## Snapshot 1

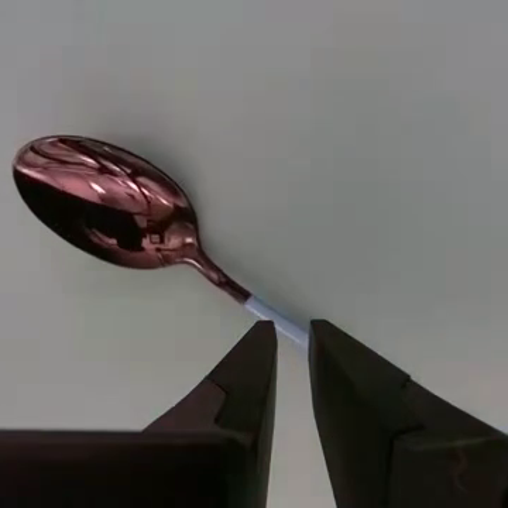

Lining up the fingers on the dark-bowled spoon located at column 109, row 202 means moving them 5.5 cm left and 2.2 cm up.
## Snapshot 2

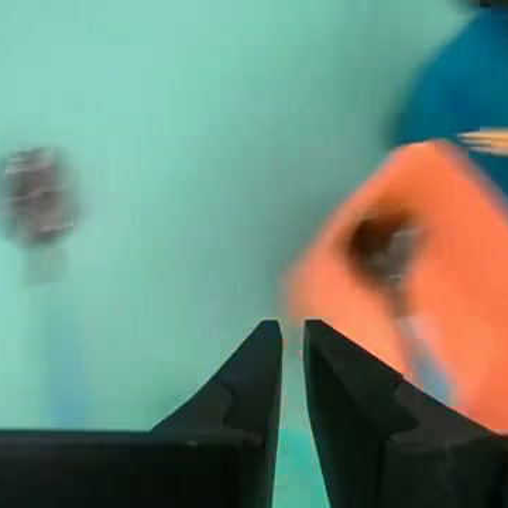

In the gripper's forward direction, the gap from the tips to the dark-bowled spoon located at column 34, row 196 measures 17.5 cm.
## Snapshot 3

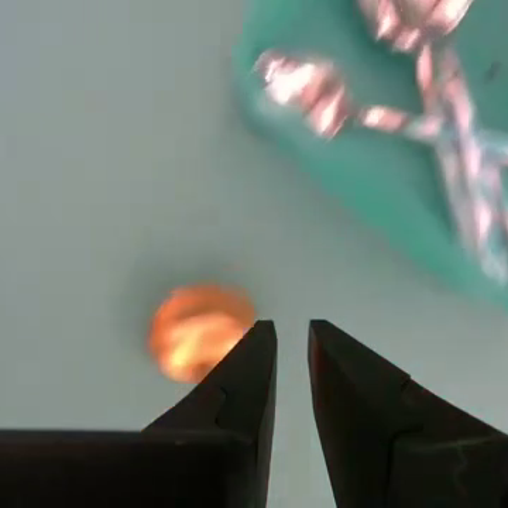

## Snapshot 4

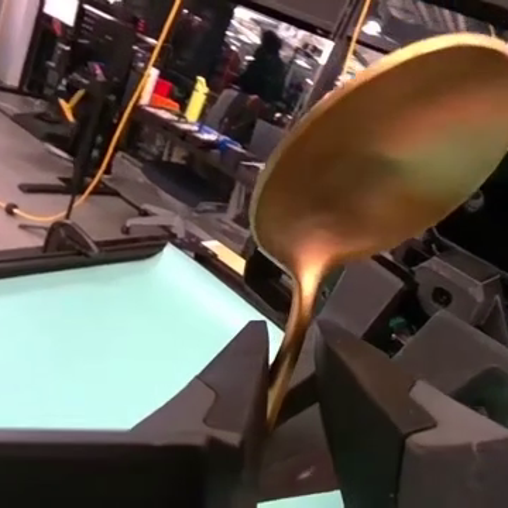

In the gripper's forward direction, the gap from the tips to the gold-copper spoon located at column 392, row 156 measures 1.0 cm.
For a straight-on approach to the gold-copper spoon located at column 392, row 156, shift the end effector 2.3 cm right and 4.2 cm up.
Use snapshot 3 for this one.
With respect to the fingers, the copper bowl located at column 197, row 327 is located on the left.
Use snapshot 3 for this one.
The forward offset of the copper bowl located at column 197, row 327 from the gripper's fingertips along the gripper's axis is 9.4 cm.
